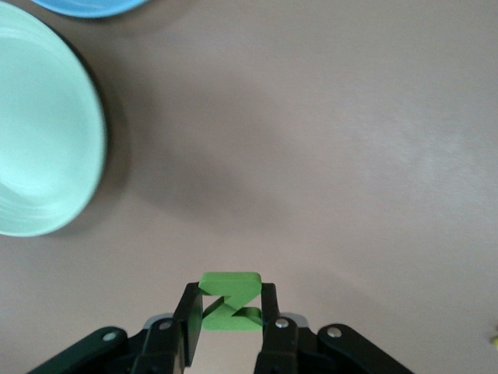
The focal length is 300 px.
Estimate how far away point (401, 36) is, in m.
0.22
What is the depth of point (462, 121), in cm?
22.7
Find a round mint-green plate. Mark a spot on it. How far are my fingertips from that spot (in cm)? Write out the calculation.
Where the fingertips would meet: pixel (230, 298), depth ≈ 16.4 cm
Round mint-green plate: pixel (52, 122), depth ≈ 27.0 cm
Ahead = object depth − fingertip depth = 27.0 − 16.4 = 10.6 cm
Right of the fingertips ≈ -16.8 cm
Down from the fingertips ≈ -11.9 cm
Total distance = √(ahead² + right² + down²) = √(10.6² + (-16.8)² + (-11.9)²) = 23.2 cm
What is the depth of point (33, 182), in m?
0.29
